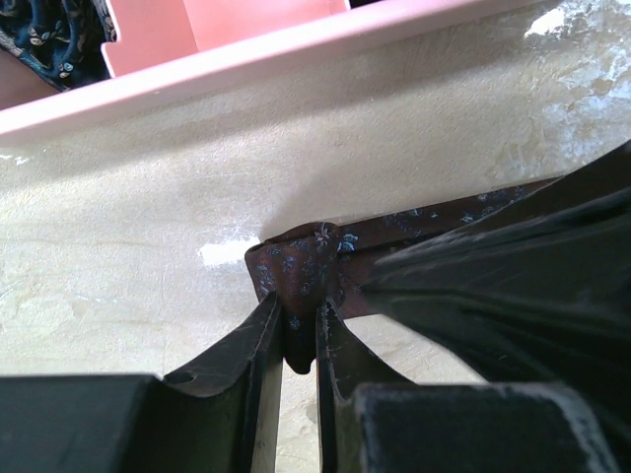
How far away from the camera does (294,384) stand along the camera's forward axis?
0.690 feet

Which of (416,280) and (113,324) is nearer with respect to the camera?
(416,280)

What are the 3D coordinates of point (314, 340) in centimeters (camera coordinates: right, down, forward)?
(-0.3, 3.4, 12.8)

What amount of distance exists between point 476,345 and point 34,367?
23.9 cm

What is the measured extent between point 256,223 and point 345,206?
0.043 m

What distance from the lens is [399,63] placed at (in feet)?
0.529

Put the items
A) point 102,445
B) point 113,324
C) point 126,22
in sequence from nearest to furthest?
point 102,445, point 126,22, point 113,324

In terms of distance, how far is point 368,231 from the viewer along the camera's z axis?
0.178 m

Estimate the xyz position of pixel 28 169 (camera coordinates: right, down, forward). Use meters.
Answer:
(-0.140, -0.033, 0.181)

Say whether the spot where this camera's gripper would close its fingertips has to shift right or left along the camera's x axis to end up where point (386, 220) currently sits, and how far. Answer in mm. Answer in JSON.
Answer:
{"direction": "right", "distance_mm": 38}

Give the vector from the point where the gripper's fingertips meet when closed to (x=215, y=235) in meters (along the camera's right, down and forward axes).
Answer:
(-0.044, -0.027, 0.039)

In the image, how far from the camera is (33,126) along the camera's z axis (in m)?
0.094

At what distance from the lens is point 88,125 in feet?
0.571

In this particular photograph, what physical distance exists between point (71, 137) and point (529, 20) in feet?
0.676

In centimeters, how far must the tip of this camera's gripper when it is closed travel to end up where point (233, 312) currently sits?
6.4

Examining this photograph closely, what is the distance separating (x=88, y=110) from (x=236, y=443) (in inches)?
3.27

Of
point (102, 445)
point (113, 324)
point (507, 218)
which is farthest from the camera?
point (113, 324)

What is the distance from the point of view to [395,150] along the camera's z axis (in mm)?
172

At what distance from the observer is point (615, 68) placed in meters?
0.158

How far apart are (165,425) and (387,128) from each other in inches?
6.04

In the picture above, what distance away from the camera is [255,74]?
6.48 inches

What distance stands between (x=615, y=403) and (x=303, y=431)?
18.1cm

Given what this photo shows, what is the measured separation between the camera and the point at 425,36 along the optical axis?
158 mm

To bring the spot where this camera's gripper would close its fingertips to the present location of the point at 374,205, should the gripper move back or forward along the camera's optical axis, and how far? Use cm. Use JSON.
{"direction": "forward", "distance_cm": 3.1}

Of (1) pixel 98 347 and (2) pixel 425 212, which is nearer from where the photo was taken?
(2) pixel 425 212

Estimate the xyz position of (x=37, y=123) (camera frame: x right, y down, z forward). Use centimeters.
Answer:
(-6.9, -2.8, 9.2)

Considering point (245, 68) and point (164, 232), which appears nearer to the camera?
point (245, 68)
